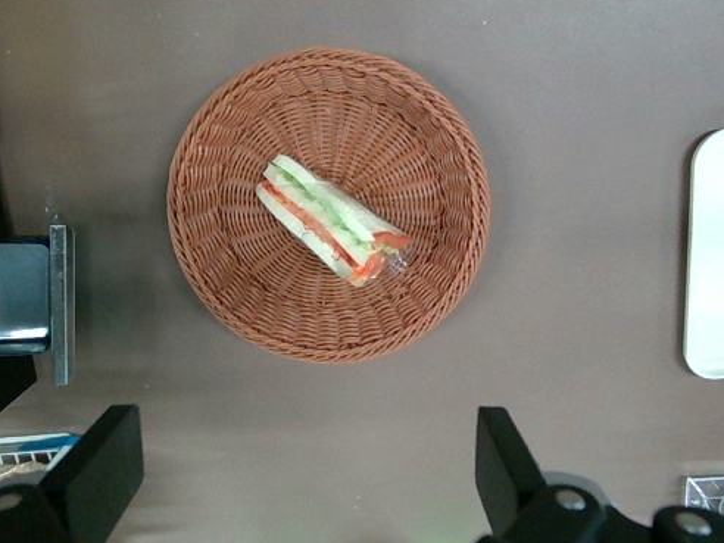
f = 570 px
(1) Which way should the gripper move sideways to get away from the basket near 234,271, left or right?
Solution: right
(2) Quick check: is the sandwich more than 20cm away from the fingertips on the gripper, as the crow flies? Return a boolean.
Solution: True
(3) Is it true that advancing the gripper 20cm would make its fingertips undershoot the basket near 234,271? Return a boolean.
Solution: True
